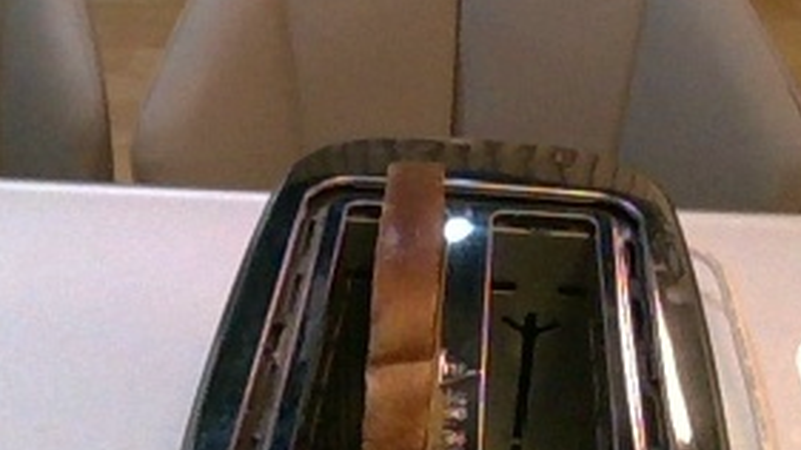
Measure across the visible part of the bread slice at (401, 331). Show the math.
Actual size ~ 1.9 cm
Endpoints: (371, 329), (439, 334)
Size in pixels = sqrt((439 - 371)**2 + (334 - 329)**2) = 68 px
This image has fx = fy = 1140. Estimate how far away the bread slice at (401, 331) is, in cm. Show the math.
Depth = focal length * actual size / size in pixels = 1140 * 1.9 / 68 = 31.9 cm
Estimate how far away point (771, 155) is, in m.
0.80
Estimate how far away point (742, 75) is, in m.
0.81
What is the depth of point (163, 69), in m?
0.84
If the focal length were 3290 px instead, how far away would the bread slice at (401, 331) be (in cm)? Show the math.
Depth = focal length * actual size / size in pixels = 3290 * 1.9 / 68 = 91.9 cm
